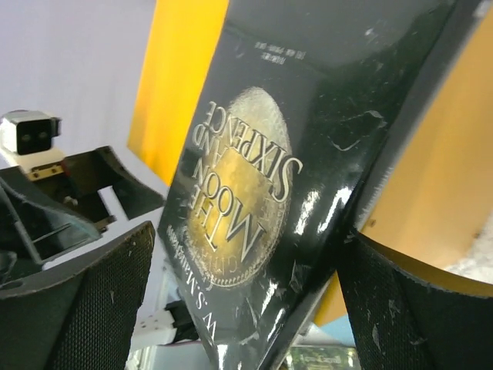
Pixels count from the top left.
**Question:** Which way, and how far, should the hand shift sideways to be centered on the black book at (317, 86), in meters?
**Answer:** It comes to 0.034 meters to the right.

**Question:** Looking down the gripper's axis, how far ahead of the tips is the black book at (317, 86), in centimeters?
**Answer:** 3.8 centimeters from the fingertips.

